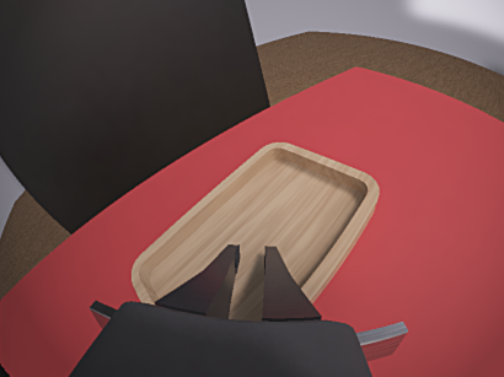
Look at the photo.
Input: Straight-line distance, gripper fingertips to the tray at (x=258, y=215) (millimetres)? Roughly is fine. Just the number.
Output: 33
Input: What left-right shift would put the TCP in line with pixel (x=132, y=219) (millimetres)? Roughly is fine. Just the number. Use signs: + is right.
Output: -127
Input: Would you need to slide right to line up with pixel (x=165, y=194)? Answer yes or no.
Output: No.
